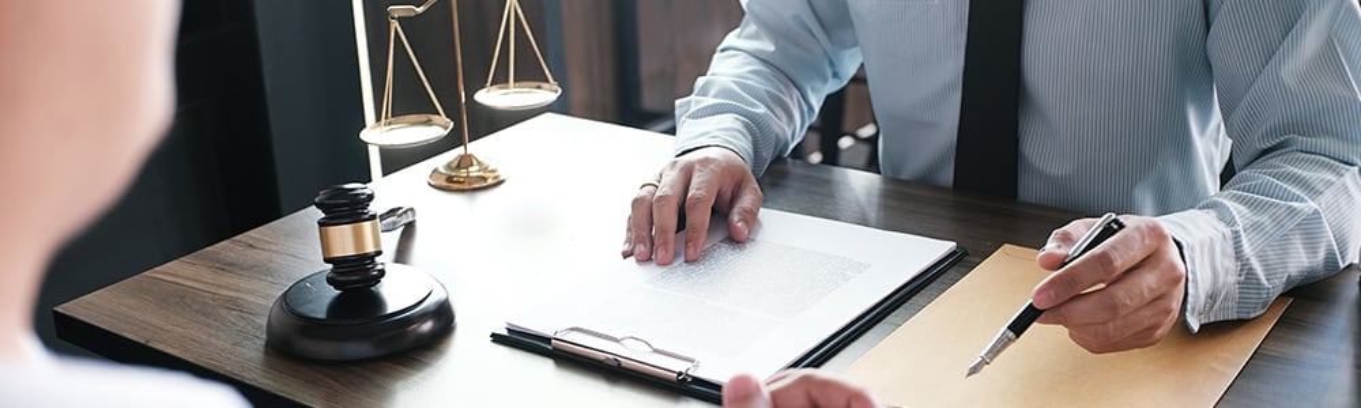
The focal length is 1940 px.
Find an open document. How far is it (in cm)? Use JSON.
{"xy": [735, 299], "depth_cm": 138.6}
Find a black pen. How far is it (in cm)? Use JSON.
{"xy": [1029, 308], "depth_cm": 126.9}
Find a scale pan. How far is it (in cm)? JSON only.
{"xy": [406, 131], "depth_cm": 181.2}
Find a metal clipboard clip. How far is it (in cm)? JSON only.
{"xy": [625, 354], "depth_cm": 130.5}
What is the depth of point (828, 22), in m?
1.867
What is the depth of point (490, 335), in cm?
136.5
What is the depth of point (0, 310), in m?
0.768
